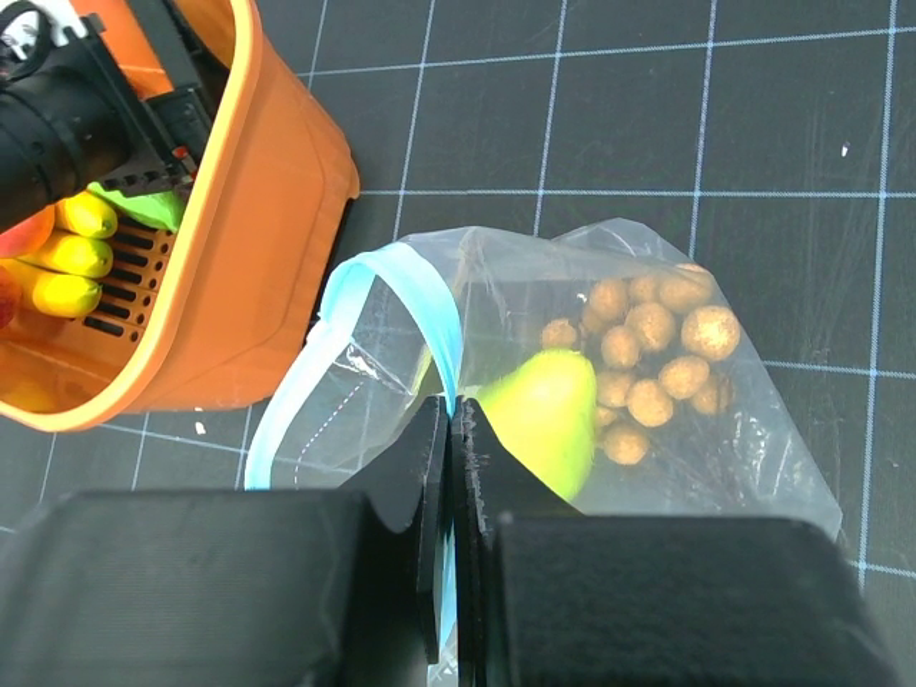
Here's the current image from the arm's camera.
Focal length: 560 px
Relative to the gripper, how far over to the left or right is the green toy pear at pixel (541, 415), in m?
0.04 meters to the right
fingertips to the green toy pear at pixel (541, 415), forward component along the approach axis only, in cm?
roughly 5 centimeters
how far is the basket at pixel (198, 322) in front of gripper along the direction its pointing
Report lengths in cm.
roughly 12 centimeters
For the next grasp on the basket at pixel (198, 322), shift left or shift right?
left
